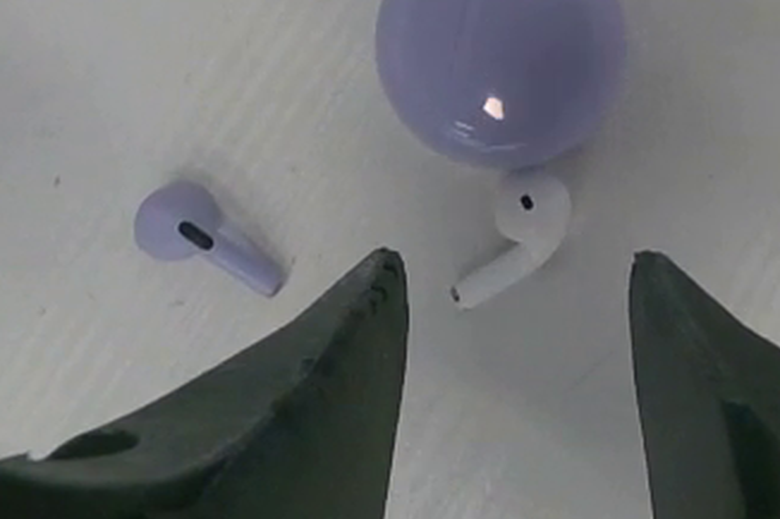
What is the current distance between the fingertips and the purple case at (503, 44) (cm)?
4.9

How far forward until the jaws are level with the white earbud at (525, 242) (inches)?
1.1

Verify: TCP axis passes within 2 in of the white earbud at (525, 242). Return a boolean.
true

